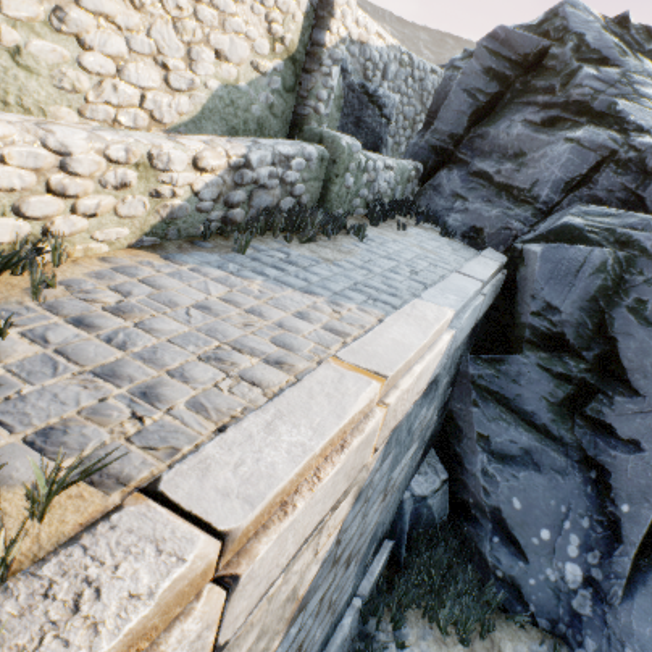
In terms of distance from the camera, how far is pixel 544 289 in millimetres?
6209

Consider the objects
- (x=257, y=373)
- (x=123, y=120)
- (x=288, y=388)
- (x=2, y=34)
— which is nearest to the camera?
(x=288, y=388)

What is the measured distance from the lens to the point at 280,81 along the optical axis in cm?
646

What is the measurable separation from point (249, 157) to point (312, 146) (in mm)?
1342

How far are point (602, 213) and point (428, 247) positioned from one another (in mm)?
2456

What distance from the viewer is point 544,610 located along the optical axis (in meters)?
6.00

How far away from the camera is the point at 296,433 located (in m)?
2.43

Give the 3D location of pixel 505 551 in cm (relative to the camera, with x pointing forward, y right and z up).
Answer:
(619, 215, -261)

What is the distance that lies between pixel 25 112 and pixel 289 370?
115 inches

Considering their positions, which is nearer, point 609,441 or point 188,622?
point 188,622

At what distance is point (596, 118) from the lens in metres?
7.21

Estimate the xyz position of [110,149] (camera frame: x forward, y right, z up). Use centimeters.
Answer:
(381, -153, 129)

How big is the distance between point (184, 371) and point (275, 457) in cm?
92

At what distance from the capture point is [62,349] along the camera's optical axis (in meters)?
2.87

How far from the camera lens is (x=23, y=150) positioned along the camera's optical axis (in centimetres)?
328

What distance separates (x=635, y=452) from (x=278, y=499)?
17.4 ft

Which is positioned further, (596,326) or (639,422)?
(596,326)

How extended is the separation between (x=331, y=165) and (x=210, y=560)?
220 inches

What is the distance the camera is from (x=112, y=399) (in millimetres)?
2589

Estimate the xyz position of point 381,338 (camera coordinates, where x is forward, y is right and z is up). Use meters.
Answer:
(3.60, 0.40, -0.07)

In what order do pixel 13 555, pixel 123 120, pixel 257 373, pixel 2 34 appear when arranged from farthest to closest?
pixel 123 120 > pixel 2 34 > pixel 257 373 > pixel 13 555

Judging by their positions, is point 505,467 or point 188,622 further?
point 505,467

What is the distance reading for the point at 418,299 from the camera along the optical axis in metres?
4.57
